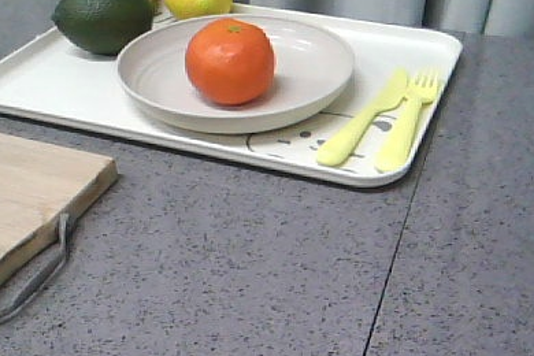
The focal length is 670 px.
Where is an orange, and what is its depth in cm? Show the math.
Pixel: (229, 60)
Opposite edges: (214, 20), (245, 103)
Apparent span = √((245 - 214)² + (103 - 20)²) = 89 px
True span ≈ 6.7 cm
Depth = focal length · true span / apparent span = 670 · 6.7 / 89 = 50.4 cm
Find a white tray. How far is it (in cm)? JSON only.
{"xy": [41, 88], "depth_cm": 58.8}
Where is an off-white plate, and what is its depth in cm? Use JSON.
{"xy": [310, 82], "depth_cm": 59.0}
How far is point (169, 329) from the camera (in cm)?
37.1
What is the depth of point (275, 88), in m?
0.583
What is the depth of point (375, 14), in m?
0.707
